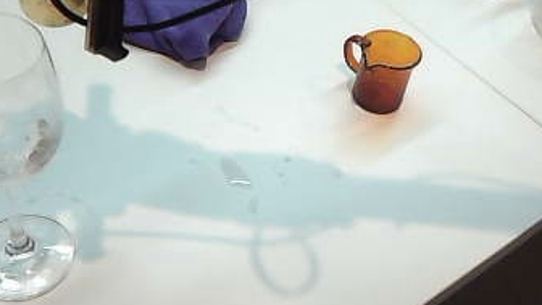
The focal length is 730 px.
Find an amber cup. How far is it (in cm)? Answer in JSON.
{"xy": [389, 54], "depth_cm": 69.1}
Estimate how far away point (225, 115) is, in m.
0.685
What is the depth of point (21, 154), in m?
0.437
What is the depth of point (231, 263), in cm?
57.0
